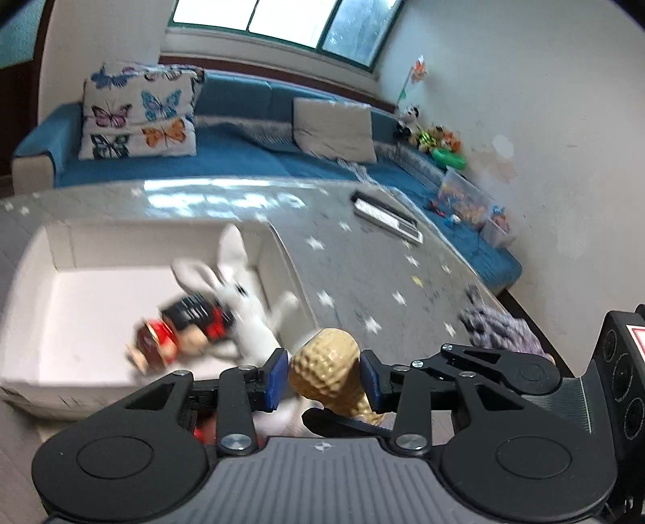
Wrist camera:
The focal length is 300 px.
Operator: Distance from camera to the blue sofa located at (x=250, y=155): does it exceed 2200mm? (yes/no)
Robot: no
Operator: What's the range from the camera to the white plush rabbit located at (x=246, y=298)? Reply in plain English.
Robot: The white plush rabbit located at (x=246, y=298) is at a depth of 285mm.
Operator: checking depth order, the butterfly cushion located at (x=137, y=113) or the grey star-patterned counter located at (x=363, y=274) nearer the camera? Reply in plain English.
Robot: The butterfly cushion located at (x=137, y=113) and the grey star-patterned counter located at (x=363, y=274) differ in depth, and the closer of them is the grey star-patterned counter.
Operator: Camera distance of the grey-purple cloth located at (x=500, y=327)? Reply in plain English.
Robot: Seen from the camera, the grey-purple cloth located at (x=500, y=327) lies at a depth of 433mm.
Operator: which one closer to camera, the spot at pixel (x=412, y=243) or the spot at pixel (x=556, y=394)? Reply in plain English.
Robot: Checking the spot at pixel (x=412, y=243) against the spot at pixel (x=556, y=394), the one with less depth is the spot at pixel (x=556, y=394).
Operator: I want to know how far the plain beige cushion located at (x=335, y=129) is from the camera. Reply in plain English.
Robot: The camera is separated from the plain beige cushion located at (x=335, y=129) by 1843mm.
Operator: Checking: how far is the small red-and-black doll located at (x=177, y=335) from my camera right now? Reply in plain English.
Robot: The range from the camera to the small red-and-black doll located at (x=177, y=335) is 236mm.
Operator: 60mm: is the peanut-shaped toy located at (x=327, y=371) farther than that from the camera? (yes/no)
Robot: yes
